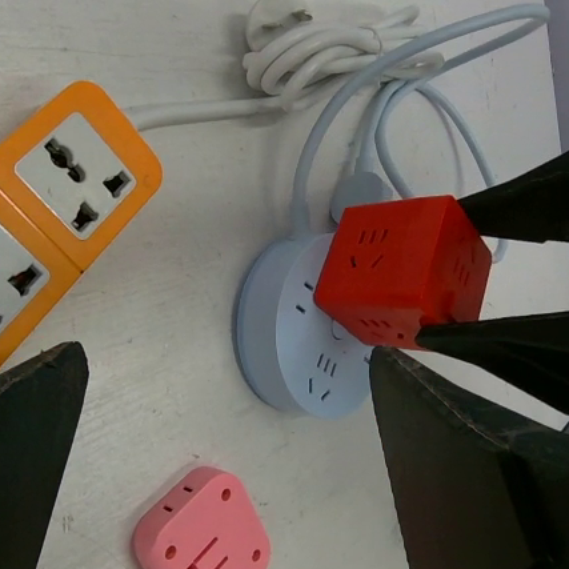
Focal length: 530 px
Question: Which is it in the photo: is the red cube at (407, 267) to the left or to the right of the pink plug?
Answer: Right.

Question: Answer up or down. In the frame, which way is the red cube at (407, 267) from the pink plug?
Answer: Up.

